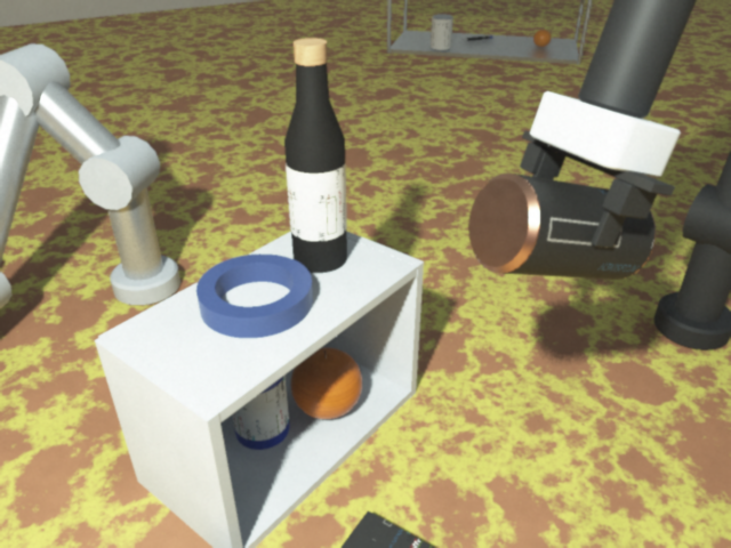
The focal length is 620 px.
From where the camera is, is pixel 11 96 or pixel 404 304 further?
pixel 11 96

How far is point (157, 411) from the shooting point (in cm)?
54.8

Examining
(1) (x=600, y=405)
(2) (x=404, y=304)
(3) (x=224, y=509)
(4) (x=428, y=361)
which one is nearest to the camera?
(3) (x=224, y=509)

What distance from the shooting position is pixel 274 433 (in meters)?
0.69

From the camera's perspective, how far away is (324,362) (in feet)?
2.32

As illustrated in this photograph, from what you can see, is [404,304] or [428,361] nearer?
[404,304]

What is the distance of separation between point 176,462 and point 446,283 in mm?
547

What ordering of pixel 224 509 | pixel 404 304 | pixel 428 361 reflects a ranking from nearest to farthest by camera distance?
pixel 224 509 → pixel 404 304 → pixel 428 361

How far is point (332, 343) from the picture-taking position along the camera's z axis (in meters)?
0.84

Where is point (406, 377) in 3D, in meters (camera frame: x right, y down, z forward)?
(0.050, 0.128, 0.772)

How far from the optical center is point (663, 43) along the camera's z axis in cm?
37.1

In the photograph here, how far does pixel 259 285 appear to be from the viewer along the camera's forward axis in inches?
25.41

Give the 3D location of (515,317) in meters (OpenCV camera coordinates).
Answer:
(0.223, 0.065, 0.924)

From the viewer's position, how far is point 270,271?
64.2 cm

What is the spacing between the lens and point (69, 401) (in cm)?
78.0

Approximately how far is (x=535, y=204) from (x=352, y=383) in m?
0.39

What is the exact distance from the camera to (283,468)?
2.226ft

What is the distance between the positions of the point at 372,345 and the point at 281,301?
0.764 feet

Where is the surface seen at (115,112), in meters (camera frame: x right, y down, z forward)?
(-0.681, -0.441, 1.697)

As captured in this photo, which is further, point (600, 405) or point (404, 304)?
point (600, 405)

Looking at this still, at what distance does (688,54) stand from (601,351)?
1.83 metres

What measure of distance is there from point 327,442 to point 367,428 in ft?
0.16

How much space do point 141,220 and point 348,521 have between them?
0.52m
